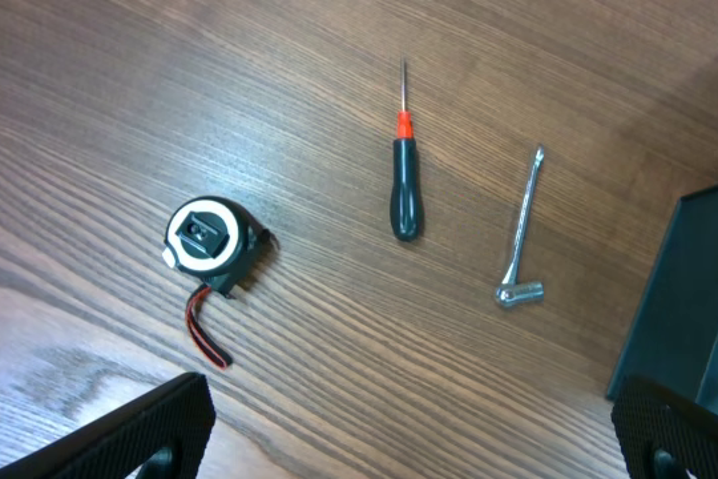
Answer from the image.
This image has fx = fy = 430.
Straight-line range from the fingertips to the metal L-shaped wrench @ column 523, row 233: 256 millimeters.
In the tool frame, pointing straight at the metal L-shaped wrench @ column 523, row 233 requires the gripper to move down.
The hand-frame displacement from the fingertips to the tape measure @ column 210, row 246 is 128 millimeters to the left, 50 millimeters down and 169 millimeters forward.
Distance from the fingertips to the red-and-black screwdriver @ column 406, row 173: 234 millimeters.
